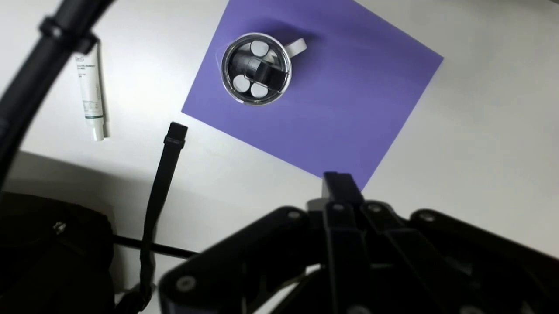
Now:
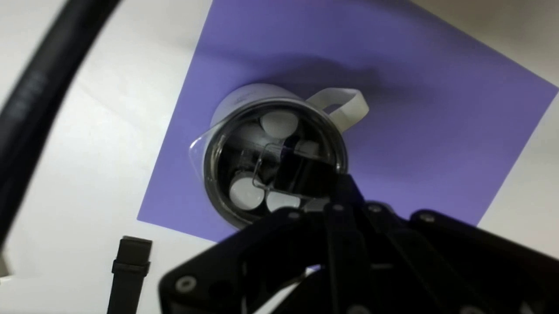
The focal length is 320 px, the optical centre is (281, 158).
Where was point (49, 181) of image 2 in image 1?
[137, 82]
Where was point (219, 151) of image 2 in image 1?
[228, 58]
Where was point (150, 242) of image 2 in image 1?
[186, 127]
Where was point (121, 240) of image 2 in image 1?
[171, 123]
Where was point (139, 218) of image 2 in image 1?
[182, 110]
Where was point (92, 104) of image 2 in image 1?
[165, 40]
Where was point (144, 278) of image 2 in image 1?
[181, 150]
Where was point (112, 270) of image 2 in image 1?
[163, 141]
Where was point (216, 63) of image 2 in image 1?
[233, 23]
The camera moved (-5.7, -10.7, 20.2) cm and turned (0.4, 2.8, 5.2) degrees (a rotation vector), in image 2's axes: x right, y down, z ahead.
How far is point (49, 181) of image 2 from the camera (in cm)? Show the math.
Same point in image 1: (137, 82)
Lens distortion: small
Without the rotation = (137, 82) rotated by (-0.4, -2.8, -5.2) degrees = (112, 97)
Disparity in y = 97 - 181 = -84 px
Pixels from centre = 97 - 158 = -61 px
Depth = (focal length × move down - pixels from centre × move ahead) / disparity = (320 × (-10.7) - (-61) × 20.2) / (-84) = (-3424 - (-1232.2)) / (-84) = -2191.8 / (-84) = 26.1 cm
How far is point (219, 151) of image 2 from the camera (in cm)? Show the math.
Same point in image 1: (228, 58)
Lens distortion: small
Without the rotation = (228, 58) rotated by (-0.4, -2.8, -5.2) degrees = (203, 65)
Disparity in y = 65 - 151 = -86 px
Pixels from centre = 65 - 158 = -93 px
Depth = (focal length × move down - pixels from centre × move ahead) / disparity = (320 × (-10.7) - (-93) × 20.2) / (-86) = (-3424 - (-1878.6)) / (-86) = -1545.4 / (-86) = 18.0 cm
